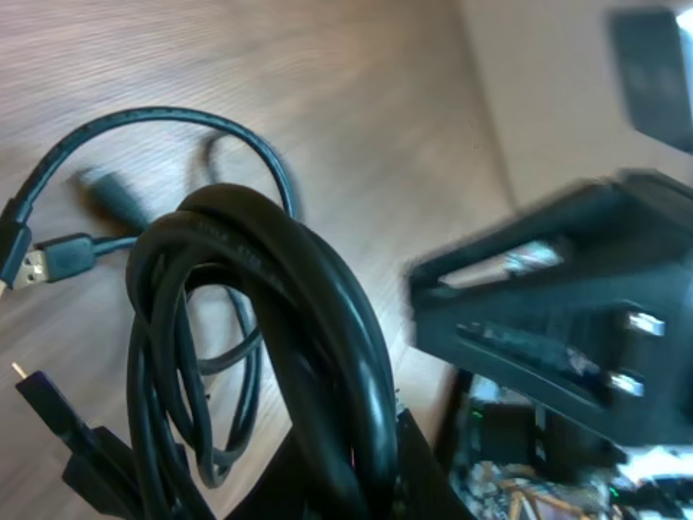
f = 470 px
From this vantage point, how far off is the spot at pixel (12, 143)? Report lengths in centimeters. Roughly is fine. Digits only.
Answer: 19
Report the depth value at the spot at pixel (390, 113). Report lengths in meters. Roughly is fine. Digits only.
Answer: 0.48
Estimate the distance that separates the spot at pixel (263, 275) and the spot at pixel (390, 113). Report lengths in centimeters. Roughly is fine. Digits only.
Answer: 44
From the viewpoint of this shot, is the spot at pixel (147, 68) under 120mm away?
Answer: No
